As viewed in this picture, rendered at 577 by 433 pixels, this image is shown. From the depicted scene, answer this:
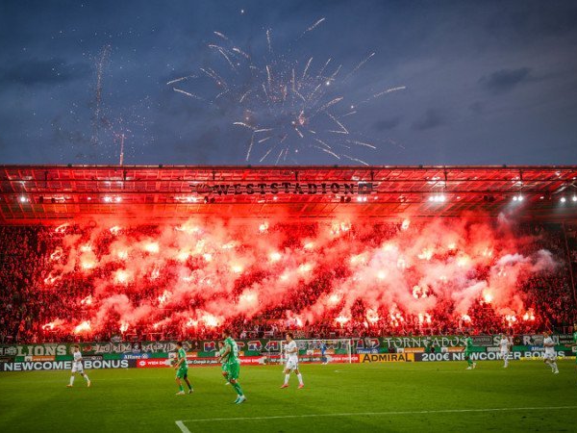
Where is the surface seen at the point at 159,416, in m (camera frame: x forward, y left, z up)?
(15.58, 3.18, -4.91)

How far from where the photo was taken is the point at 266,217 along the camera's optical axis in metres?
58.9

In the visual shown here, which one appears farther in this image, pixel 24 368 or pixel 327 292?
pixel 327 292

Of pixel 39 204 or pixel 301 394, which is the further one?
pixel 39 204

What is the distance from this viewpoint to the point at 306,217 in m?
59.2

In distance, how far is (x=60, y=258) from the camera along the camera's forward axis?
177ft

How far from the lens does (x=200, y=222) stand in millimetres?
58283

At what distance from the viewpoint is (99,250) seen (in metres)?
55.4

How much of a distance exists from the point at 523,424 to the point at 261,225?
46649 mm

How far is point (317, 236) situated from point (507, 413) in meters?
44.7

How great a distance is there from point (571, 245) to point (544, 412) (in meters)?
47.8

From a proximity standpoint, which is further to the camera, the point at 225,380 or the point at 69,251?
the point at 69,251

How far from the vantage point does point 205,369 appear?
3992cm

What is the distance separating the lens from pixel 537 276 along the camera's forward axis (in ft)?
183

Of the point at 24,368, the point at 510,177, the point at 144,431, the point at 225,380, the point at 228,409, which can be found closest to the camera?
the point at 144,431

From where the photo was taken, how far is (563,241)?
59.0 metres

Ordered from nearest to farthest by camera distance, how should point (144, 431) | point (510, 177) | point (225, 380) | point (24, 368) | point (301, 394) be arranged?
point (144, 431), point (301, 394), point (225, 380), point (24, 368), point (510, 177)

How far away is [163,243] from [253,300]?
9853mm

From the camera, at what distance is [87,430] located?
13.5 meters

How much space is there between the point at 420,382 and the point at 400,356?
21.3 m

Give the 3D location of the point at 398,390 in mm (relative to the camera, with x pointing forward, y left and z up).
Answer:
(21406, -3630, -5741)

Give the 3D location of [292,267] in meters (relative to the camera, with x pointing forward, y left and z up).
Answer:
(57.50, -0.37, -4.53)

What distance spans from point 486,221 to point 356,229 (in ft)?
39.8
